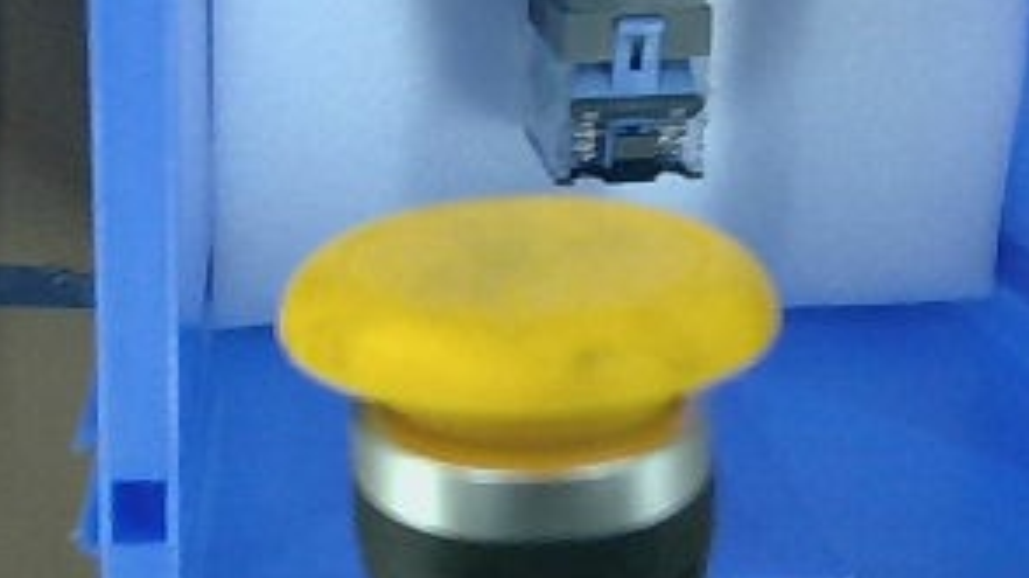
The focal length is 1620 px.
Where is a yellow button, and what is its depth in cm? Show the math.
Position in the image: (537, 320)
Edge pixels: (281, 325), (778, 325)
Span in pixels = 778 - 281 = 497 px
Actual span ≈ 4.4 cm
Distance = focal length * actual span / span in pixels = 1620 * 4.4 / 497 = 14.3 cm
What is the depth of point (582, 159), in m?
0.314
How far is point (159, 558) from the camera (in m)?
0.247
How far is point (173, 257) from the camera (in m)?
0.237
